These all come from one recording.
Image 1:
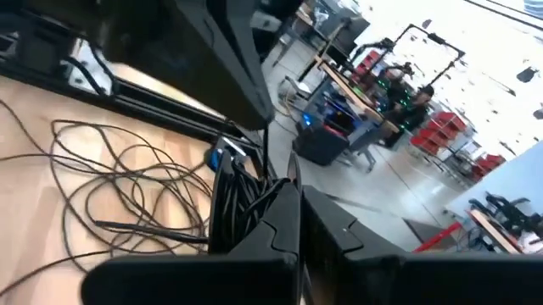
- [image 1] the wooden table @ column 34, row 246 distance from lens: 0.23 meters.
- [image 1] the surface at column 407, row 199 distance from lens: 4.03 meters.
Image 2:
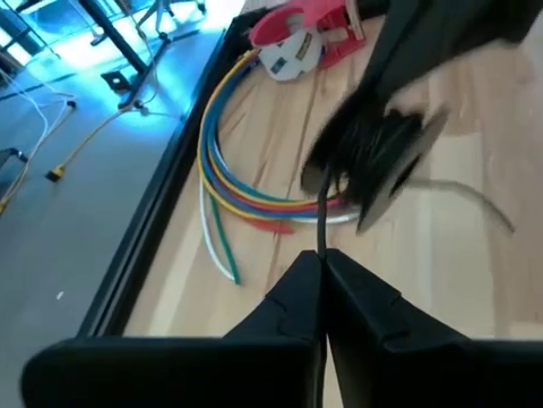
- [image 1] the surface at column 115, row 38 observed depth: 0.12 meters.
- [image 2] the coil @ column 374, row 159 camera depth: 0.14 meters.
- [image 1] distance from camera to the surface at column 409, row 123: 3.42 meters.
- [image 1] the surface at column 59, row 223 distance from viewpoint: 0.26 meters.
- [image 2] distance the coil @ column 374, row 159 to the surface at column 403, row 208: 0.17 meters.
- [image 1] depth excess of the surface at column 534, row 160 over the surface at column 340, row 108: 0.85 meters.
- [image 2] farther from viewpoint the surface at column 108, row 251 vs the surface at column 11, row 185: The surface at column 11, row 185.
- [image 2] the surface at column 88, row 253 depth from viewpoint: 1.83 meters.
